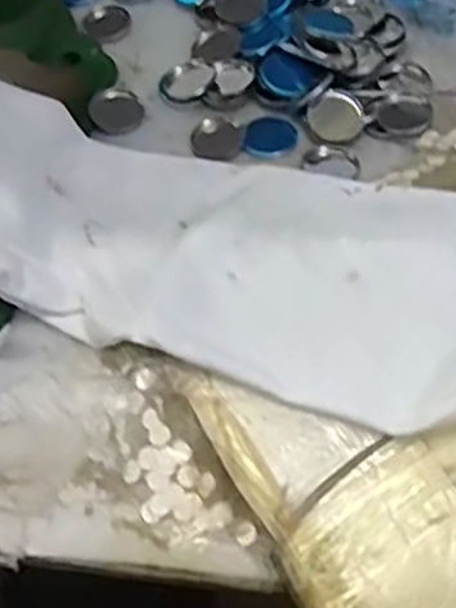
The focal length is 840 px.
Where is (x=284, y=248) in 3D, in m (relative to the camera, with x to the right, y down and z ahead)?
(0.027, -0.027, 0.401)

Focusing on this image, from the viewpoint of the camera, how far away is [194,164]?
0.459 metres

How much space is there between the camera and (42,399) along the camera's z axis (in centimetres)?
40.1

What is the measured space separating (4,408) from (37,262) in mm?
70

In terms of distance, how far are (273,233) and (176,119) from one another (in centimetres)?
11.4

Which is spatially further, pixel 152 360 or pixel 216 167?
pixel 216 167

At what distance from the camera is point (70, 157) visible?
0.444 metres

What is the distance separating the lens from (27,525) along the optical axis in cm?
36.6

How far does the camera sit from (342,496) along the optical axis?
346mm

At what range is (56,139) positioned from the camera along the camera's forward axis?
44.4 centimetres

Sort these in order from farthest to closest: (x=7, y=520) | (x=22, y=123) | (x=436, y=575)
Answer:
(x=22, y=123)
(x=7, y=520)
(x=436, y=575)

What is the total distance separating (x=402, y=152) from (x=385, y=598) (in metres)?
0.231

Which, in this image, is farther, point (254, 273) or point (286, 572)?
point (254, 273)

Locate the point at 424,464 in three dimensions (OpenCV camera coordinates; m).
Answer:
(0.080, 0.065, 0.348)

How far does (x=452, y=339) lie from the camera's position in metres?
0.366

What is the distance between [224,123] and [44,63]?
10.9cm

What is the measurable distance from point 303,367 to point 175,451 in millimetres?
67

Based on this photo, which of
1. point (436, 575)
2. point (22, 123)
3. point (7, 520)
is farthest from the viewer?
point (22, 123)

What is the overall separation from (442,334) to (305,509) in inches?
3.78

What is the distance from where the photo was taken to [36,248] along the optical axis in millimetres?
410

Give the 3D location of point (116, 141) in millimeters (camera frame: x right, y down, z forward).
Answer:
(-63, -92, 469)

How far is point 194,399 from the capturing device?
14.76 inches

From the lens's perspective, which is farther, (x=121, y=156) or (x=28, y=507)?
(x=121, y=156)
